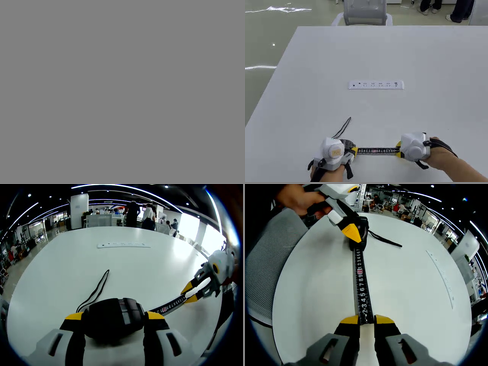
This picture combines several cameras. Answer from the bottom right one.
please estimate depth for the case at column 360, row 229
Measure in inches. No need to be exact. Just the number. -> 6
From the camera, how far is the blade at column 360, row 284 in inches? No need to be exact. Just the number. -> 6
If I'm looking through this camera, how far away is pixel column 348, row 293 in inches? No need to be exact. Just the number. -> 6
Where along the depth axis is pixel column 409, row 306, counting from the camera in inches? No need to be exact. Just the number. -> 6
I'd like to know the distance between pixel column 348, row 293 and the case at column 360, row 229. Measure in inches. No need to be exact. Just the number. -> 6
